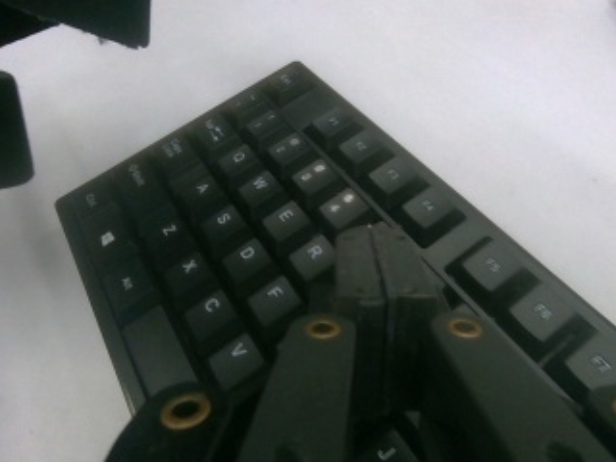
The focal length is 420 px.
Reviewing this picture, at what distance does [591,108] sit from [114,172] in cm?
21.1

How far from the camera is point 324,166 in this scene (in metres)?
0.159

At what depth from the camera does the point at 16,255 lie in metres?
0.191

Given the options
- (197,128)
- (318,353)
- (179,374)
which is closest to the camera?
(318,353)

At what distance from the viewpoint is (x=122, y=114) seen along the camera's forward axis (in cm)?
23.3

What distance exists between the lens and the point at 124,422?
14.2 centimetres

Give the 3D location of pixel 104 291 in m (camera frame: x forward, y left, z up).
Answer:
(0.152, 0.072, -0.022)

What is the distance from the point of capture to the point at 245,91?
0.644ft

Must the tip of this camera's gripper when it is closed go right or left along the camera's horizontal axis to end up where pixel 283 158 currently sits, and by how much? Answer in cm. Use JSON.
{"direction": "left", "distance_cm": 2.5}

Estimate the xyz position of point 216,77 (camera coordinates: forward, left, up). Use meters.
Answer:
(0.236, 0.051, 0.085)

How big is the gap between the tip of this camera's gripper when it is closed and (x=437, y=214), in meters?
0.040

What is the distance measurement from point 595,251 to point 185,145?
166 millimetres

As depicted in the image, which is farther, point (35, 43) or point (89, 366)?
point (35, 43)

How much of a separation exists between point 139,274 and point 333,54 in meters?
0.156

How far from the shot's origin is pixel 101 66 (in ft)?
0.855

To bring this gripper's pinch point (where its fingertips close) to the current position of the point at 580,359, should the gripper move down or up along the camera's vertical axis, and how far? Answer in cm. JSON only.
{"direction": "down", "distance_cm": 2.7}

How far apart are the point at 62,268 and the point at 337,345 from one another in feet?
0.524

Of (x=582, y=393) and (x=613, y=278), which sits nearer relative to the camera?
(x=582, y=393)

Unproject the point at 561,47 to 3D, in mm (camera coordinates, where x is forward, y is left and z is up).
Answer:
(204, -129, 94)

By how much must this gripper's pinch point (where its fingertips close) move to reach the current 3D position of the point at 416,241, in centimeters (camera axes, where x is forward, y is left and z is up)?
(2.7, -2.1, 0.3)

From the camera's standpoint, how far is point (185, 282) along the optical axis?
14.5cm

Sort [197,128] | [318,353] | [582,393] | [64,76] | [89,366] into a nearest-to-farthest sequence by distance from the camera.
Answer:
[318,353] < [582,393] < [89,366] < [197,128] < [64,76]

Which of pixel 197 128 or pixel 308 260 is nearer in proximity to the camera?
pixel 308 260

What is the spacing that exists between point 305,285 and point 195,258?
0.042 m

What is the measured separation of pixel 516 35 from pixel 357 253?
19.1cm

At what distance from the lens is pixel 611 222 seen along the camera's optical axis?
149 mm

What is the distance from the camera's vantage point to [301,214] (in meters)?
0.149
